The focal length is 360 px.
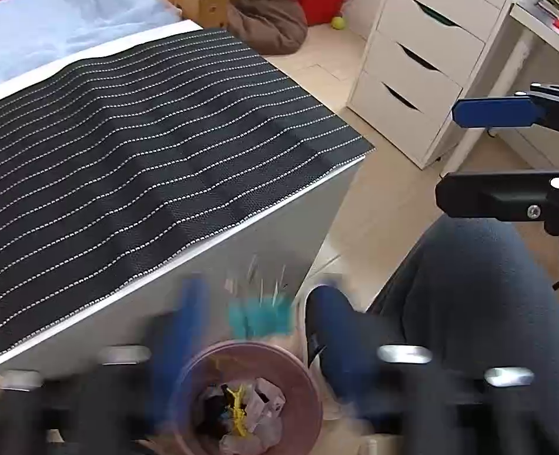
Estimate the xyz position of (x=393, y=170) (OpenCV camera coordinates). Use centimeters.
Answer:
(35.3, -17.1, 107.0)

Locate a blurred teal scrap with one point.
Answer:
(261,317)

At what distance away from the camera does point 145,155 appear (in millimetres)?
294

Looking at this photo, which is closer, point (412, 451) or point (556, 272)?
point (412, 451)

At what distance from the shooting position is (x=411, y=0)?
0.798m

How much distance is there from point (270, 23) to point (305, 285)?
1074 millimetres

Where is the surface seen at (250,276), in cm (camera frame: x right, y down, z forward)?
(-3.1, 5.2, 38.1)

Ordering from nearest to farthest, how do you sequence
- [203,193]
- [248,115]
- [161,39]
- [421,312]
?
[203,193], [421,312], [248,115], [161,39]

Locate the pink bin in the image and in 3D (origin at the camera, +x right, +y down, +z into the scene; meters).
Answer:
(305, 423), at (0.042, 0.300, 0.496)

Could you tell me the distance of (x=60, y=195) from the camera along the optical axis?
0.846 ft

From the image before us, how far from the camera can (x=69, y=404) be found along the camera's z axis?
2.48 inches

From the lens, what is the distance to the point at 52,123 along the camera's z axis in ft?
0.989

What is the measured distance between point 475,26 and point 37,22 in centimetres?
103.3

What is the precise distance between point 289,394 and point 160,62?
52.2 centimetres

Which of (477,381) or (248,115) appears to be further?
(248,115)

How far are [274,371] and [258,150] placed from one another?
0.376 metres

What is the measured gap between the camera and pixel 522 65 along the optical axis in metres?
0.714

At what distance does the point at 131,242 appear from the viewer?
248mm

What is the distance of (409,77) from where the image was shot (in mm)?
955
